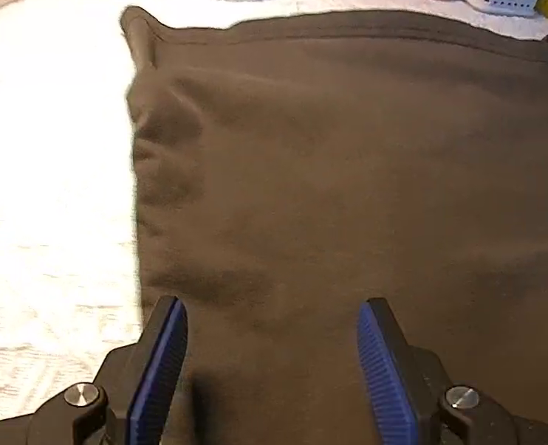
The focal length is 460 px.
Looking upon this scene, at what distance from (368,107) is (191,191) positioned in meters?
0.096

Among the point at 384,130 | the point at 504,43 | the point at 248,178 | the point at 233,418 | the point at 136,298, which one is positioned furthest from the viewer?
the point at 504,43

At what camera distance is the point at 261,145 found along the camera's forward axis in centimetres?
18.8

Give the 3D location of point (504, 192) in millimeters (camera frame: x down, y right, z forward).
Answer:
(-14, 114, 205)

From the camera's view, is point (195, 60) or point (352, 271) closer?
point (352, 271)

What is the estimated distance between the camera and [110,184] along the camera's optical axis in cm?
17.7

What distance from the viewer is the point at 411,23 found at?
0.258 metres

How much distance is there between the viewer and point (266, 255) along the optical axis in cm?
16.3

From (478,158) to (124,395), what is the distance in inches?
7.87

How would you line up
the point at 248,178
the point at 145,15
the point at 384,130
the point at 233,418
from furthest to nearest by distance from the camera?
1. the point at 145,15
2. the point at 384,130
3. the point at 248,178
4. the point at 233,418

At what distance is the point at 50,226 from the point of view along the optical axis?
16.0 centimetres

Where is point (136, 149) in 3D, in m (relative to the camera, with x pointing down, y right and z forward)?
(-0.030, -0.058, 0.182)

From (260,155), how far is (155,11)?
0.143 meters

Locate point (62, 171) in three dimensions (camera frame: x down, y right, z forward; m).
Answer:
(-0.020, -0.089, 0.175)

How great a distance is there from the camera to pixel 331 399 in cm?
13.5

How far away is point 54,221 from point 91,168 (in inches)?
1.18

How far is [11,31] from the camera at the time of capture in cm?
21.9

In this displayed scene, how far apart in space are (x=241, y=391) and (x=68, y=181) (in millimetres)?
108

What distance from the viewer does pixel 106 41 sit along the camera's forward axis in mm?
228

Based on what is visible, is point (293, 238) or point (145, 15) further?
point (145, 15)

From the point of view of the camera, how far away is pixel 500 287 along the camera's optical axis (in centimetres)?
17.1

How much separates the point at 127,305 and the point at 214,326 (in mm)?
32
